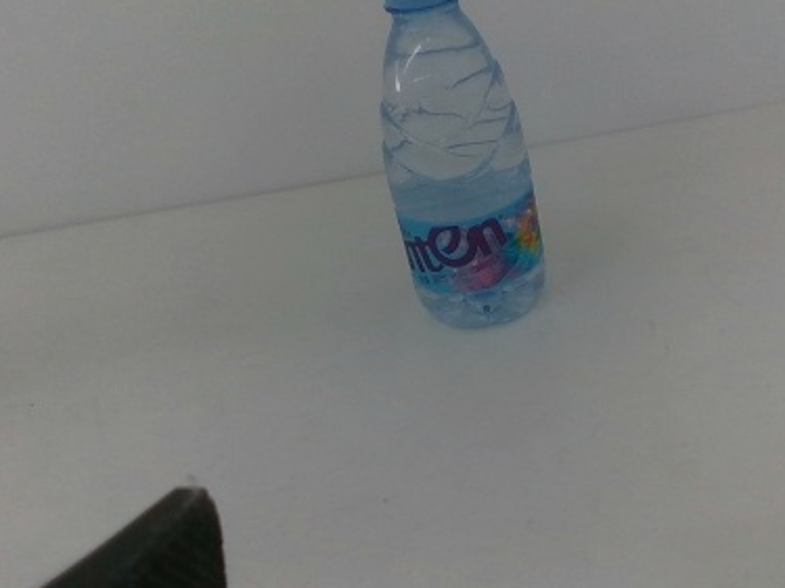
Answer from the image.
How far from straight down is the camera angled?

roughly 61°

